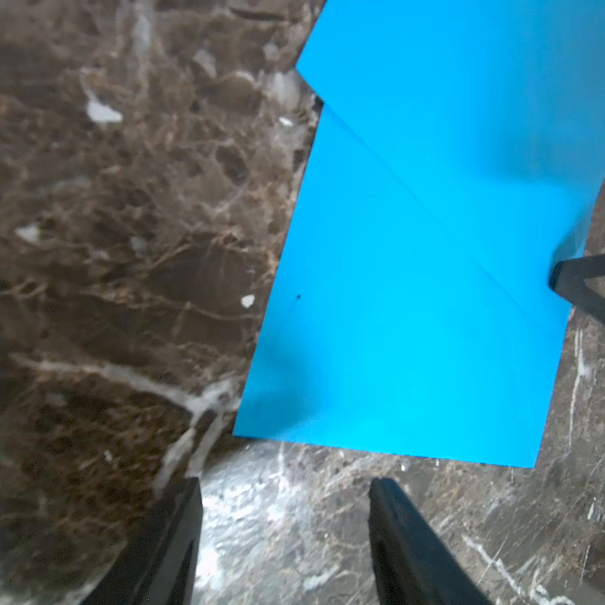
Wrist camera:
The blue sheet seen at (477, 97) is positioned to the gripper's right.
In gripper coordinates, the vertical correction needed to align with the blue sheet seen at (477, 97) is 0.096 metres up.
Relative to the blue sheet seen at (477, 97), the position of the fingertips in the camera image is lower.
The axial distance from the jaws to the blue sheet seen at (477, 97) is 0.100 metres.
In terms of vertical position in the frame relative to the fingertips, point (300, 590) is further down.
